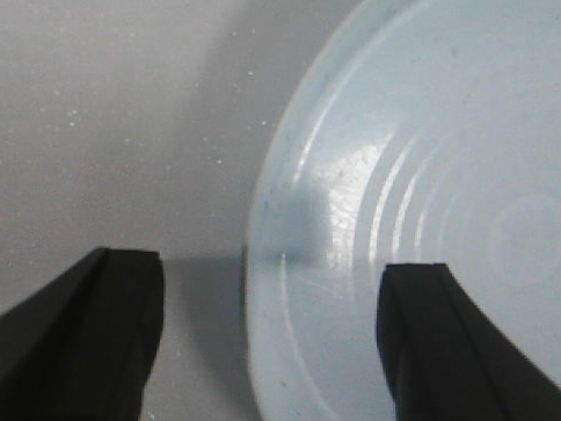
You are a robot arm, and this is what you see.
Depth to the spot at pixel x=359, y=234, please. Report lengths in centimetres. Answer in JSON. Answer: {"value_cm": 15.5}
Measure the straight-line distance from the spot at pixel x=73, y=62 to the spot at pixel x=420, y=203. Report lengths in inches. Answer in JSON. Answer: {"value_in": 3.8}
